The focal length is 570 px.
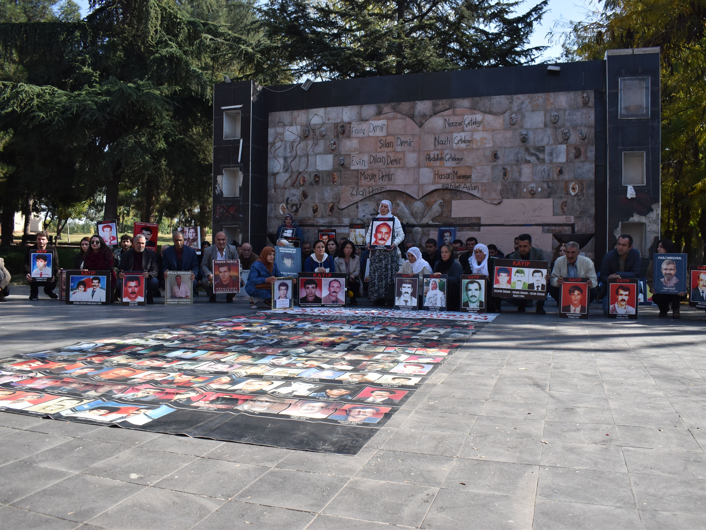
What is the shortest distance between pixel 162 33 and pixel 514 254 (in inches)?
688

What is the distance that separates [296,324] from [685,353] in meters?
5.14

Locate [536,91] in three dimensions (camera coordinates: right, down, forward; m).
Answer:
(5.00, -4.73, 15.59)

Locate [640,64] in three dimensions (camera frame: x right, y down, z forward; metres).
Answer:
(7.39, -5.17, 14.71)

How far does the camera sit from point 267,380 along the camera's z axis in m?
4.99

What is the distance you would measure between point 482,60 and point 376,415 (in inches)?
905

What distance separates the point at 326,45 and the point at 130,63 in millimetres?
7881

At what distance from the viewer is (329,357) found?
19.8 feet

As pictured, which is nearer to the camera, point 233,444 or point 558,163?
point 233,444

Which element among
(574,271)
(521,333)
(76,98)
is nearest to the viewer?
(521,333)

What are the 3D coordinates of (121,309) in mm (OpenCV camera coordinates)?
(-4429, 859, 10977)

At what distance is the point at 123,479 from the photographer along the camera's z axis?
9.61 ft

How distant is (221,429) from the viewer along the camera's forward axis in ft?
12.1

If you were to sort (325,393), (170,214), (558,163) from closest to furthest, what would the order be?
(325,393) < (558,163) < (170,214)

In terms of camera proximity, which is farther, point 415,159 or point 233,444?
point 415,159

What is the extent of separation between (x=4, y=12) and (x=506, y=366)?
32624 mm

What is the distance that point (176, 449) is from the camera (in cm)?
334

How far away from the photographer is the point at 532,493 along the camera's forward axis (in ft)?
9.05

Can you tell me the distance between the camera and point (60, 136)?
71.2 ft

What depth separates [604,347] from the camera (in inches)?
270

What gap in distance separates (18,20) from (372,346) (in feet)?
101

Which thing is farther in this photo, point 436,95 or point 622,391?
point 436,95

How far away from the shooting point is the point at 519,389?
4.79m
